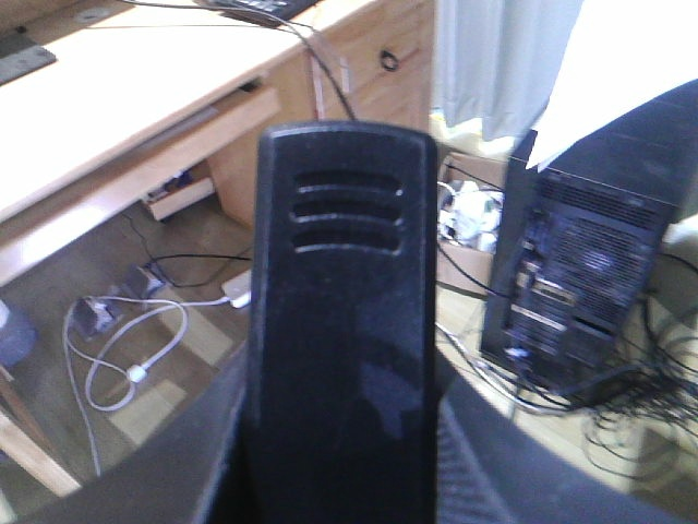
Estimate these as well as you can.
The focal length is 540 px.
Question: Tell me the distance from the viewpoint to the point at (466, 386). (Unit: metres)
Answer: 0.100 m

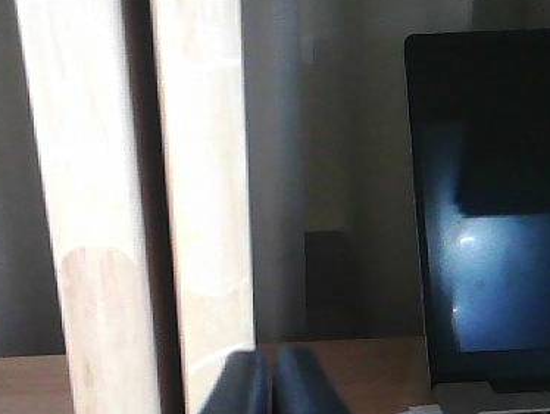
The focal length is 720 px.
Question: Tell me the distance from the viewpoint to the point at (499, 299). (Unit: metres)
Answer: 0.426 m

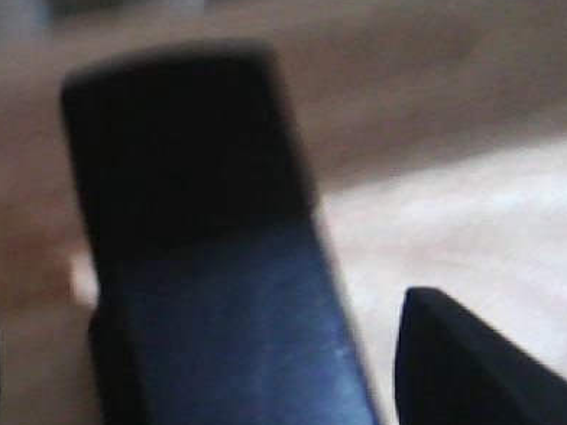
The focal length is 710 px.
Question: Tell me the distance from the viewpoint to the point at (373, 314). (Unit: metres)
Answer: 0.191 m

